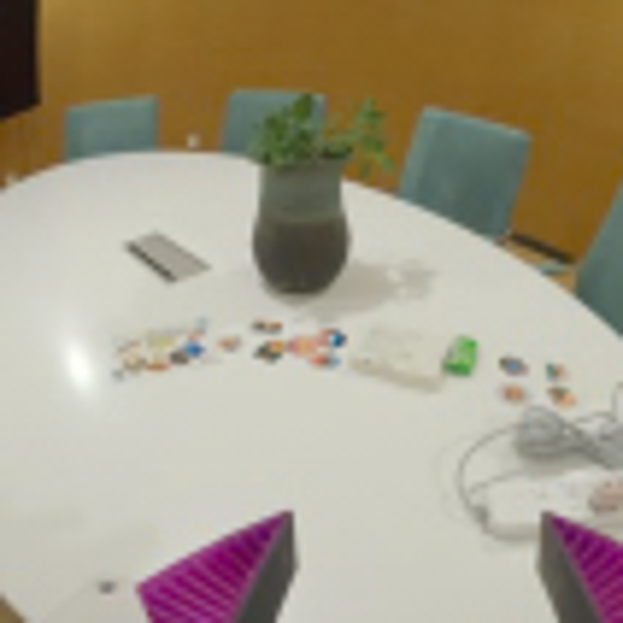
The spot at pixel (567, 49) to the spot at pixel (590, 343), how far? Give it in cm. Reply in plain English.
A straight line from the spot at pixel (567, 49) to the spot at pixel (590, 343) would be 220.2 centimetres long.
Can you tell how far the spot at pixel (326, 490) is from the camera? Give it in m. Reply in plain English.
The distance from the camera to the spot at pixel (326, 490) is 0.653 metres.
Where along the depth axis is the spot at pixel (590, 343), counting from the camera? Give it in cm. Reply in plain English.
The spot at pixel (590, 343) appears at a camera distance of 91.2 centimetres.
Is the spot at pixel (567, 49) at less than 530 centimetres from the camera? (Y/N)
Y.
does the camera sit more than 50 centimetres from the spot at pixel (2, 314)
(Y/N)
Y.
